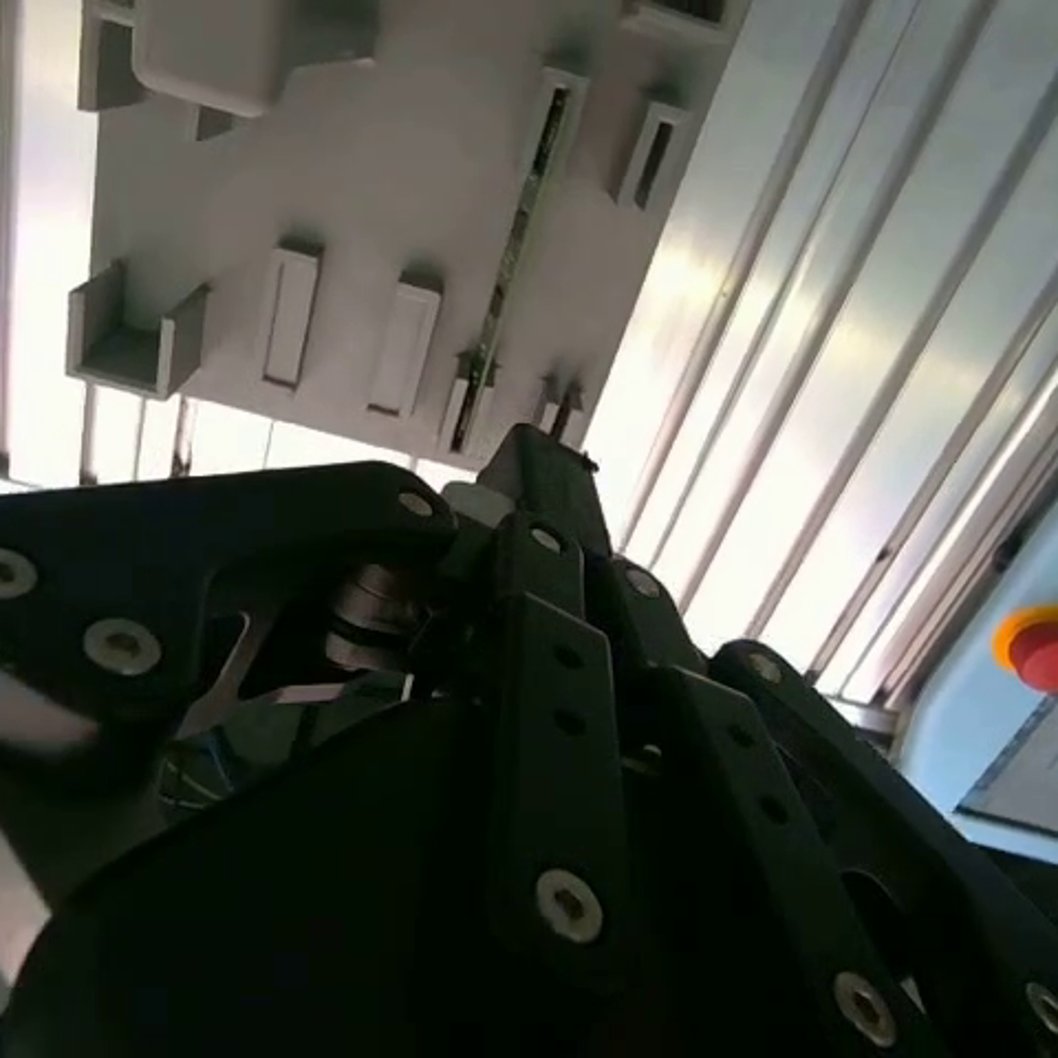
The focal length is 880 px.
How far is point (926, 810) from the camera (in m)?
0.106
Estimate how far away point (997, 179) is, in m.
0.316
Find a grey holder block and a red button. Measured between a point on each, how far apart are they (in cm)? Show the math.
Grey holder block: pixel (111, 353), depth ~ 33.0 cm
Red button: pixel (1050, 655), depth ~ 35.8 cm
Difference in the image plane ~ 39.4 cm
Depth difference = 35.8 - 33.0 = 2.8 cm
Straight-line distance = sqrt(difference in the image plane**2 + depth difference**2) = sqrt(39.4**2 + 2.8**2) = 39.5 cm
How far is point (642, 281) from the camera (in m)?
0.333
